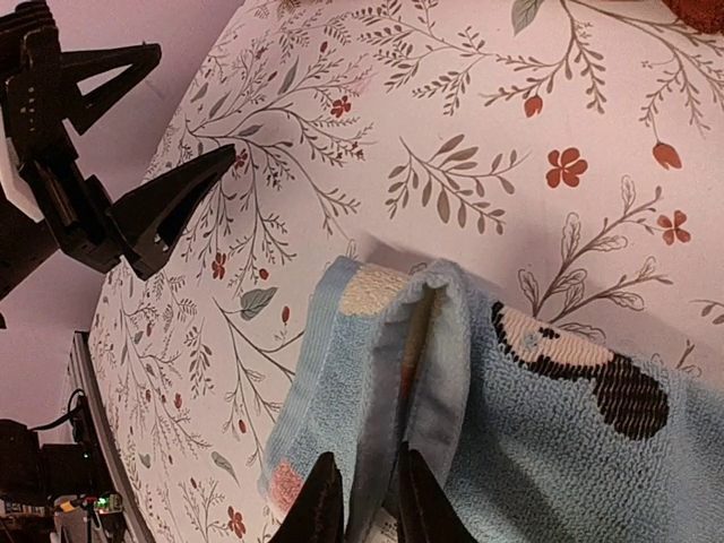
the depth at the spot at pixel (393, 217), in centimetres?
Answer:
I'd say 16.6 cm.
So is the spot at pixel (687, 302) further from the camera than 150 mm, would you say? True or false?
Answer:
False.
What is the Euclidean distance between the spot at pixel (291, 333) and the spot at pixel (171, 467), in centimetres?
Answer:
They're about 16.8 cm apart.
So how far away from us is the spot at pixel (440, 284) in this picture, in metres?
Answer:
I'd say 0.112 m.
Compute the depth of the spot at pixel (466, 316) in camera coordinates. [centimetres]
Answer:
It's roughly 10.5 cm from the lens.
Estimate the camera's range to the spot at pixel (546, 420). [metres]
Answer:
0.085 m from the camera.
